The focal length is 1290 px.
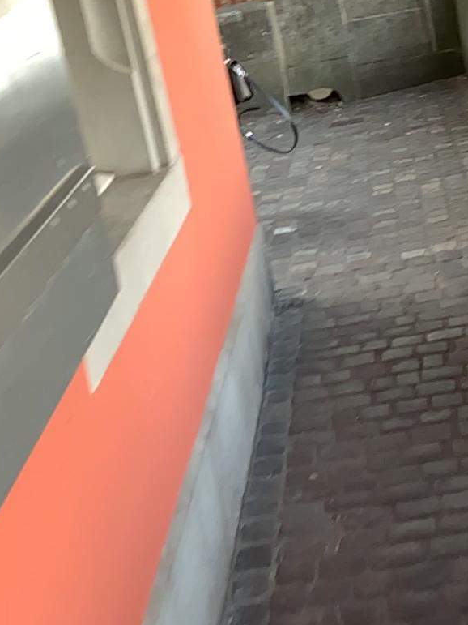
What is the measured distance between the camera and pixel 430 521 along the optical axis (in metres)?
2.82

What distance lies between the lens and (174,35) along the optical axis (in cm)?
332

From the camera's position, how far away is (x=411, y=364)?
3.68 meters

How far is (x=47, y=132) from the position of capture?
1.88 metres

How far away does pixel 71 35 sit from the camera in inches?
94.7

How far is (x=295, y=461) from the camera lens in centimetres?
326

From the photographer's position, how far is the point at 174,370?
9.16 ft

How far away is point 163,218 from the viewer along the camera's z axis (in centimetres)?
295
